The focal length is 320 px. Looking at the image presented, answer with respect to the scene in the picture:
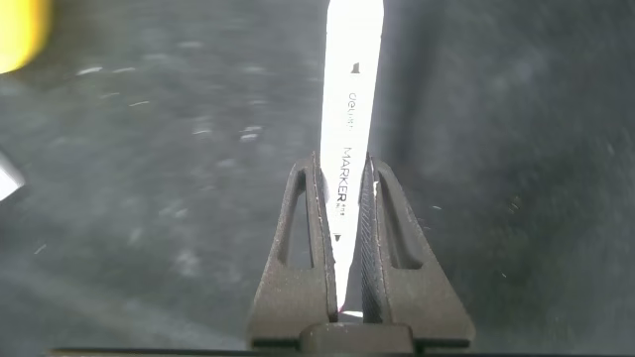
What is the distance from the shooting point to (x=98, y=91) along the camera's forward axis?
191mm

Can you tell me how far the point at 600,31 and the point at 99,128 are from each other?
0.884 ft

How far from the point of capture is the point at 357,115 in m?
0.099

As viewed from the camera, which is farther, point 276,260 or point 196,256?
point 196,256

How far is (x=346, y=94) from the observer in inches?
3.80

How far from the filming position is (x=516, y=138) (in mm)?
163

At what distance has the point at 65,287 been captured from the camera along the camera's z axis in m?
0.272

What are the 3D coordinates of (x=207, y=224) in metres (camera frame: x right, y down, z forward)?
(-0.074, 0.029, 0.220)

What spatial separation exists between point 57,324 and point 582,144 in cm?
42.6

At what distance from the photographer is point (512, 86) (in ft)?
0.504

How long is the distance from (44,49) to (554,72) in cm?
27.3

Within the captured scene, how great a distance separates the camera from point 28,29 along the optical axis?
0.163 metres

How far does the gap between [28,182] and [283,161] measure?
0.193 metres

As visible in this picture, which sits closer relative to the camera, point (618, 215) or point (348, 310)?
point (618, 215)

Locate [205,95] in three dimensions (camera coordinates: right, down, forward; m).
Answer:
(-0.062, -0.049, 0.181)

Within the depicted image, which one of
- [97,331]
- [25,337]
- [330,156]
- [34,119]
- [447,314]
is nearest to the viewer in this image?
[447,314]

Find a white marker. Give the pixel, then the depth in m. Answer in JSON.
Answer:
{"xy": [349, 89], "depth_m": 0.096}

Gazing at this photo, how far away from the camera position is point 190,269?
24.0 cm
